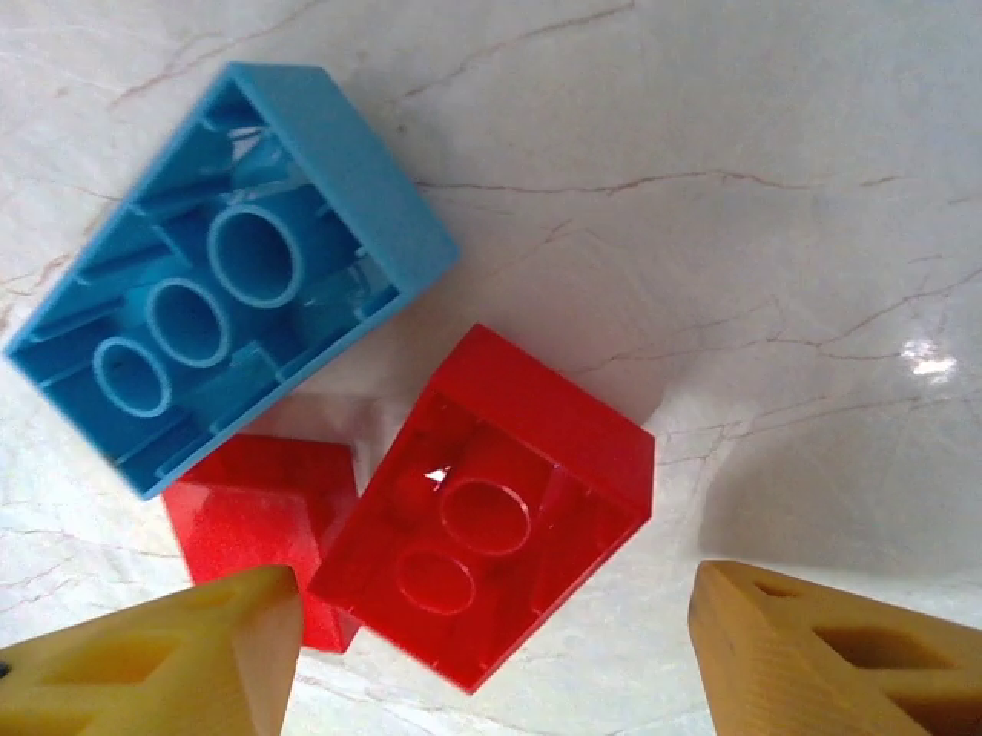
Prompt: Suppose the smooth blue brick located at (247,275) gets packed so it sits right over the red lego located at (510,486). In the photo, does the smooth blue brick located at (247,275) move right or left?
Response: right

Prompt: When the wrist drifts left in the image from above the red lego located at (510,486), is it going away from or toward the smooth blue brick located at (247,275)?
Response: toward

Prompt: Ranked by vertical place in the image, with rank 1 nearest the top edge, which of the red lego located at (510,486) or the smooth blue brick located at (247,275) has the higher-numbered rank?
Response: the red lego

